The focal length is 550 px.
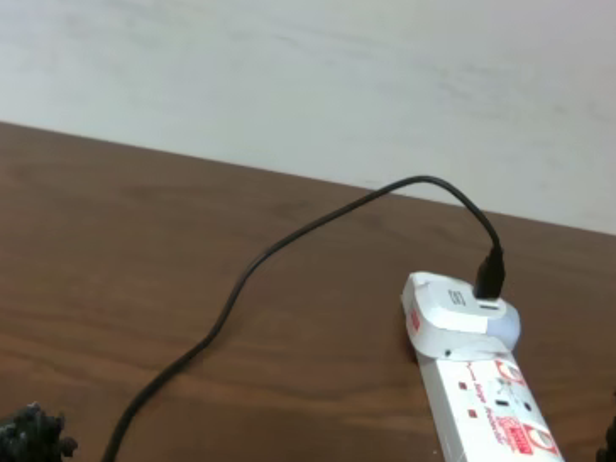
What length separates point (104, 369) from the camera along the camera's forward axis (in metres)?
0.317

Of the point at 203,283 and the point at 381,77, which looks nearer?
the point at 203,283

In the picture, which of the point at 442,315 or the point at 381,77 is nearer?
the point at 442,315

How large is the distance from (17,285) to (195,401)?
160mm

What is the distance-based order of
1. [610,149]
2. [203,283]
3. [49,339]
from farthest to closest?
[610,149]
[203,283]
[49,339]

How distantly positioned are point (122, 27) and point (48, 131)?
0.142 metres

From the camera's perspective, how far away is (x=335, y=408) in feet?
1.053

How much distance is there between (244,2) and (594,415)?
0.458 m

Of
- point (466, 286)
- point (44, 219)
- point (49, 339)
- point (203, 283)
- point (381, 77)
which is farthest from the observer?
point (381, 77)

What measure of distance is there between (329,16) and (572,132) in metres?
0.294

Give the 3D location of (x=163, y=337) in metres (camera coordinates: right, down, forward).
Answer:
(-0.092, 0.068, 0.351)

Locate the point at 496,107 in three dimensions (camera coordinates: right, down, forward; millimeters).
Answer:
(202, -132, 588)

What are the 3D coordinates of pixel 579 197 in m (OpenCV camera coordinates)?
(0.319, -0.040, 0.638)

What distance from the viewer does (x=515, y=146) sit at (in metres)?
0.609

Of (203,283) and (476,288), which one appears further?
(203,283)

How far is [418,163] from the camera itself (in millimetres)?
617

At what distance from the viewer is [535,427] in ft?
0.967

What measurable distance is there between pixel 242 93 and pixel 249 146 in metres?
0.057

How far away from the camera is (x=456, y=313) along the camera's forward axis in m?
0.336

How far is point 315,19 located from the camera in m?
0.543

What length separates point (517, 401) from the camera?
0.310m

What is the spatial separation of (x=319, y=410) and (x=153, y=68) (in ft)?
1.295

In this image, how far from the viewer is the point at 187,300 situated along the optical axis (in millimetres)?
388
